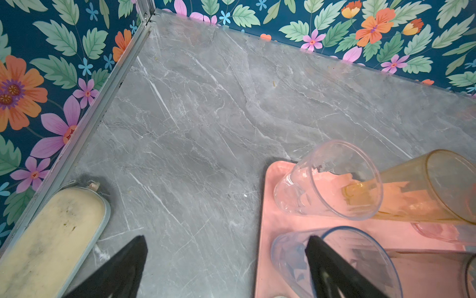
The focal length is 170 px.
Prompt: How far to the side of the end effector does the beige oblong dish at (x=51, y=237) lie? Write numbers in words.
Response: Left: twenty-two centimetres

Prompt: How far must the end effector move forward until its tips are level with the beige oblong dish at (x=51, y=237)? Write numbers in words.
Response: Eight centimetres

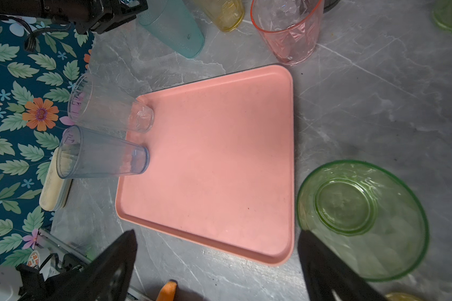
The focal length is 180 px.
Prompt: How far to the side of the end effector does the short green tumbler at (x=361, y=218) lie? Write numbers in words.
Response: Right: seventeen centimetres

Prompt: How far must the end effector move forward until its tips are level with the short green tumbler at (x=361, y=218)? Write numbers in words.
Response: Eight centimetres

